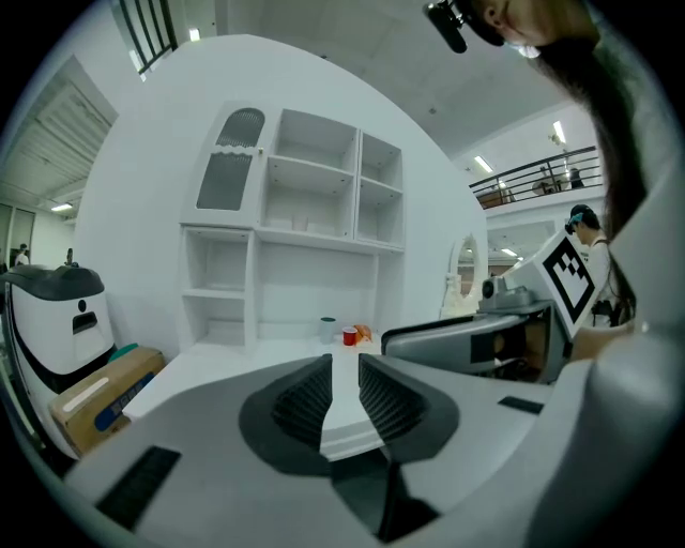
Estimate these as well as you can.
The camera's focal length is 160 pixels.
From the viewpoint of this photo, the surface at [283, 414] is 5.6 cm away.
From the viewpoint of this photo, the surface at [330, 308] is 90.6 cm away.
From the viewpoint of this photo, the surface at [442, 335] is 8.6 cm away.
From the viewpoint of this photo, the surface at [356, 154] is 67.7 cm away.
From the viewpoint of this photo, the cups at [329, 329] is 74.2 cm away.
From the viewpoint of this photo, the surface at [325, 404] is 9.8 cm away.
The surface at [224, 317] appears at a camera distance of 69.0 cm.
